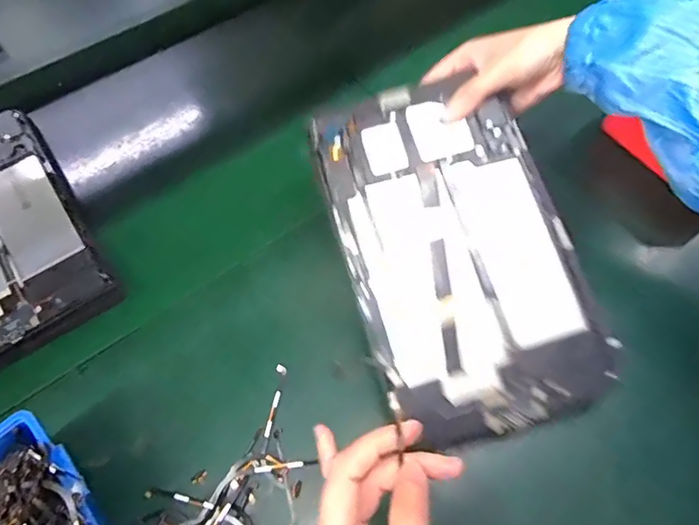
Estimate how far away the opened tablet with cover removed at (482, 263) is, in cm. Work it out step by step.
Endpoints: (395, 86), (526, 431)
Real size ~ 26.7 cm
Size in the image = sqrt((526 - 395)**2 + (431 - 86)**2) = 369 px
Focal length ~ 480 px
Depth = focal length * real size / size in the image = 480 * 26.7 / 369 = 34.7 cm
